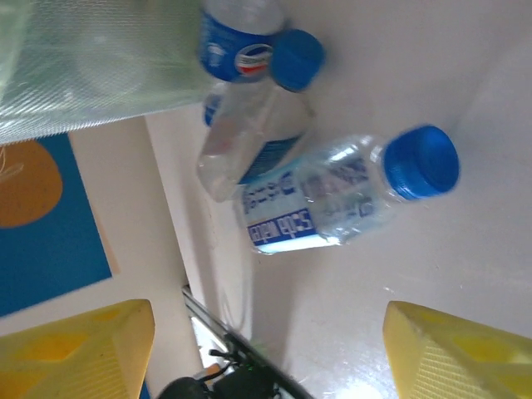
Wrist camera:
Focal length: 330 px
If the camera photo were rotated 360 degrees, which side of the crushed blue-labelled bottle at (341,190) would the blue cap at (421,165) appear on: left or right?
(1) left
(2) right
(2)
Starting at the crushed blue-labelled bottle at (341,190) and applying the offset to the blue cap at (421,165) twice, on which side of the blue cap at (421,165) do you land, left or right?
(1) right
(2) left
(1)
